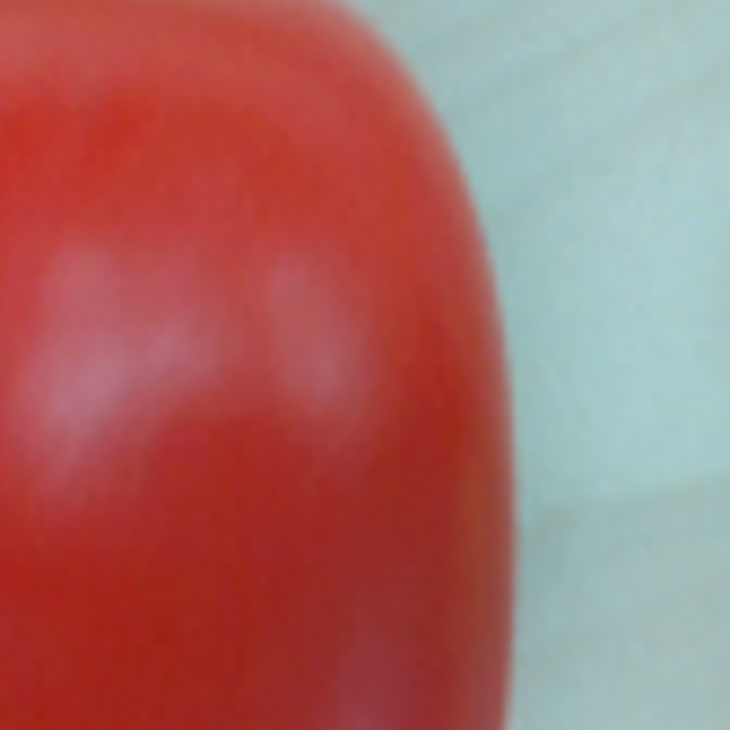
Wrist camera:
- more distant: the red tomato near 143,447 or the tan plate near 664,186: the tan plate
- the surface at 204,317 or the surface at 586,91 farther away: the surface at 586,91
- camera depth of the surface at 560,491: 10.7 cm
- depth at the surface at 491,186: 10.0 cm
